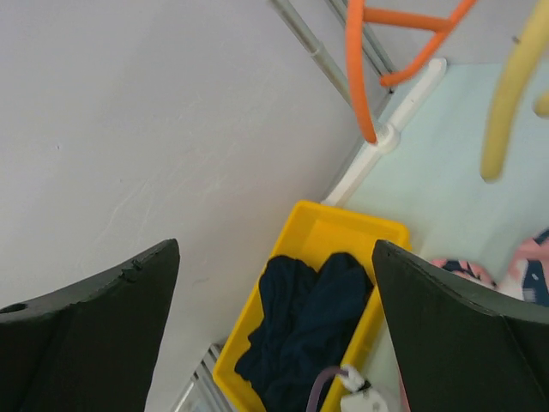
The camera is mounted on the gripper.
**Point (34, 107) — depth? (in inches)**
17.4 in

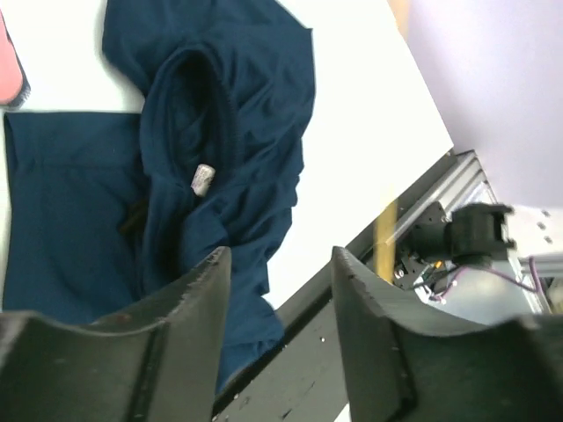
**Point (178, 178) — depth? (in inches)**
13.5 in

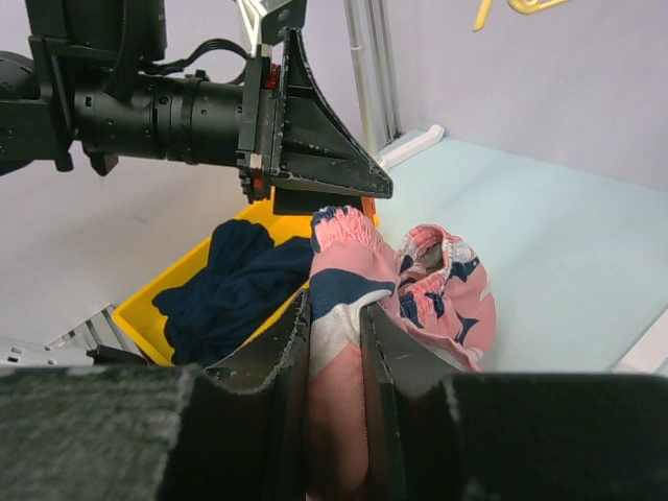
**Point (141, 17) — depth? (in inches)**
9.0 in

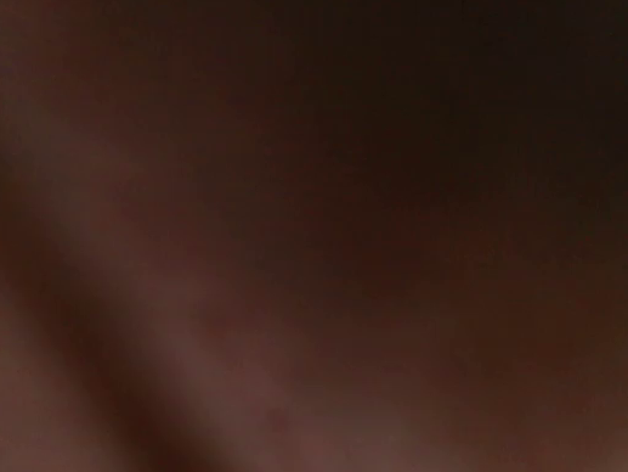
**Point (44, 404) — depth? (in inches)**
1.0 in

